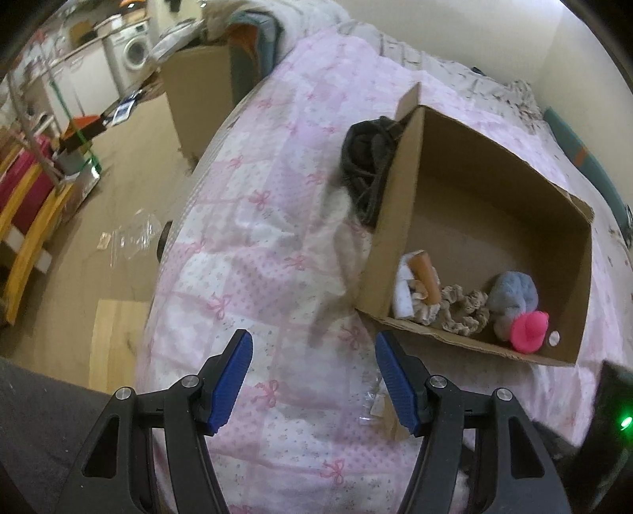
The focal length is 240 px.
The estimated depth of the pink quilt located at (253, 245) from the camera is 24 cm.
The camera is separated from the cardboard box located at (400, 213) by 17 cm.
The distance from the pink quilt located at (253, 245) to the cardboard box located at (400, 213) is 14 cm.
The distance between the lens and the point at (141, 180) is 91 cm.
